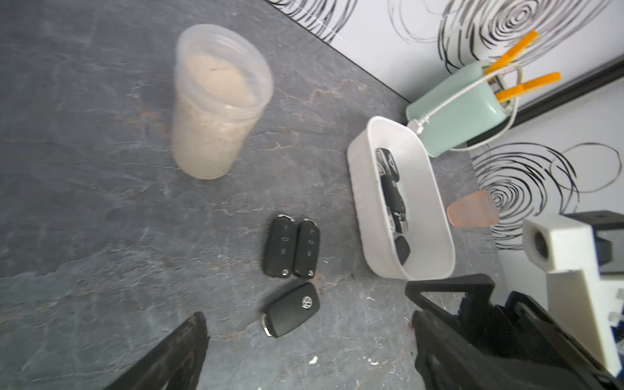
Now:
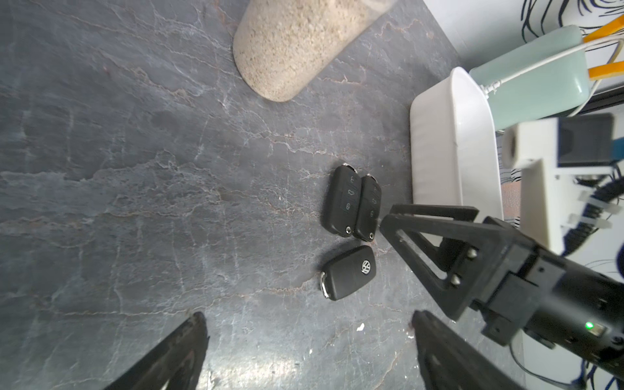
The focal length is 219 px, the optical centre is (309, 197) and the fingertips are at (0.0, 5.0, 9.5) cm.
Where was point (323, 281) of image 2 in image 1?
[265, 322]
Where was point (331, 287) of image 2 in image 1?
[272, 326]
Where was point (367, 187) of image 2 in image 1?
[303, 231]
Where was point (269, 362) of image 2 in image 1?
out of view
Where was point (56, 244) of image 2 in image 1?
[27, 326]
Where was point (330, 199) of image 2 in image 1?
[267, 248]
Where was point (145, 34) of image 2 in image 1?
[100, 157]
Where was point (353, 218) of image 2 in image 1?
[290, 260]
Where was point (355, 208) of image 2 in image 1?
[291, 251]
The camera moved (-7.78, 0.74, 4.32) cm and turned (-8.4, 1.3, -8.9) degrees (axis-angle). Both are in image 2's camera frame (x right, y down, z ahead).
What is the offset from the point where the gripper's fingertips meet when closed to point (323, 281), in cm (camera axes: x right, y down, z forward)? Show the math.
Match in image 1: (265, 322)
Lens distortion: small
Corrected for the turn = (265, 322) rotated by (8.4, -1.3, 8.9) degrees = (248, 275)
Disparity in x = 248 - 323 = -75 px
Pixels from centre = 248 - 309 = -61 px
Depth = (focal length * move right - pixels from centre * move ahead) / disparity = (219 * (-7.78) - (-61) * 4.32) / (-75) = (-1703.82 - (-263.52)) / (-75) = -1440.3 / (-75) = 19.2 cm
Right of the camera: about 1.2 cm
Down from the camera: about 6.9 cm
From the fingertips = (right, down, depth) - fingertips = (1.2, 6.9, 19.2) - (0.0, 5.0, 9.5) = (1.2, 1.9, 9.7) cm
If I closed now, would that point be between the fingertips? no
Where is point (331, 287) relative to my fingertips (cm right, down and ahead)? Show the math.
Match in image 1: (272, 326)
Lens distortion: small
Corrected for the turn = (272, 326) rotated by (8.4, -1.3, 8.9) degrees = (254, 280)
Disparity in x = 254 - 331 = -77 px
Pixels from centre = 254 - 309 = -55 px
Depth = (focal length * move right - pixels from centre * move ahead) / disparity = (219 * (-7.78) - (-55) * 4.32) / (-77) = (-1703.82 - (-237.6)) / (-77) = -1466.22 / (-77) = 19.0 cm
Right of the camera: about 1.9 cm
Down from the camera: about 7.3 cm
From the fingertips = (right, down, depth) - fingertips = (1.9, 7.3, 19.0) - (0.0, 5.0, 9.5) = (1.9, 2.3, 9.5) cm
If I closed now, would that point be between the fingertips? no
